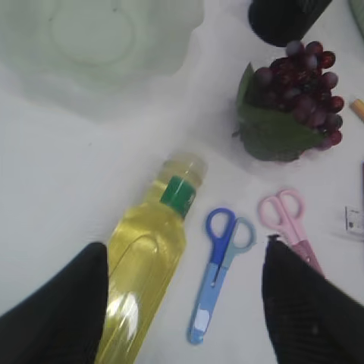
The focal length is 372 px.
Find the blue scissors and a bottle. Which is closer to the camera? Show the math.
Blue scissors: pixel (217, 265), depth ≈ 34.8 cm
Bottle: pixel (145, 265), depth ≈ 28.3 cm
Compare the depths: 28.3 < 34.8
Closer to the camera: bottle
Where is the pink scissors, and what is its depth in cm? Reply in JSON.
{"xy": [289, 223], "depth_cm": 38.0}
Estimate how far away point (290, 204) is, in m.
0.39
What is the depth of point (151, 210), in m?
0.30
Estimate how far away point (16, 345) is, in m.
0.07
